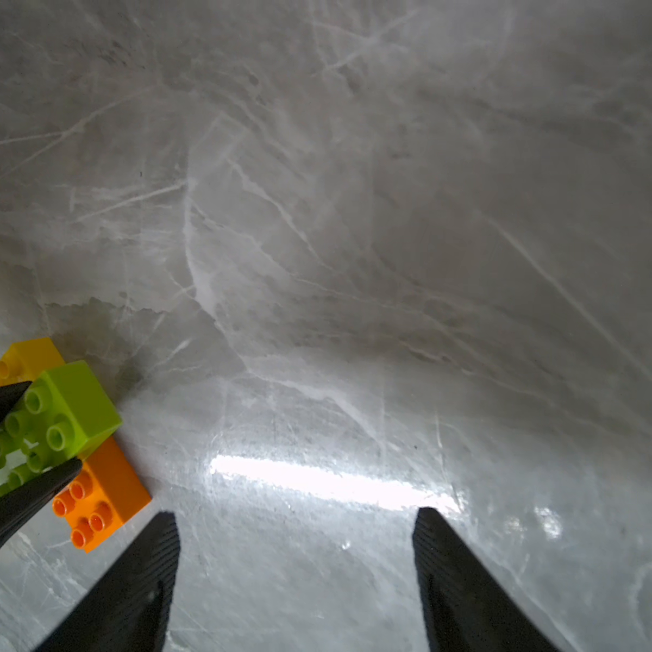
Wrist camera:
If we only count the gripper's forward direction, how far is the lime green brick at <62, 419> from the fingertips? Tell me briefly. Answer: Roughly 47 millimeters ahead of the tips.
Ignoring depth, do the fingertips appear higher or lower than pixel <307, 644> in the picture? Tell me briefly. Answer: In the picture, the fingertips appear higher than pixel <307, 644>.
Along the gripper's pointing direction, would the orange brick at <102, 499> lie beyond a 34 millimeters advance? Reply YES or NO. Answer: YES.
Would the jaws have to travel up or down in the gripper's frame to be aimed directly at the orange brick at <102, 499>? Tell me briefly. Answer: The gripper should go down.
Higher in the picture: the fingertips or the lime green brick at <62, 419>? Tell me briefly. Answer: In the picture, the lime green brick at <62, 419> appears higher than the fingertips.
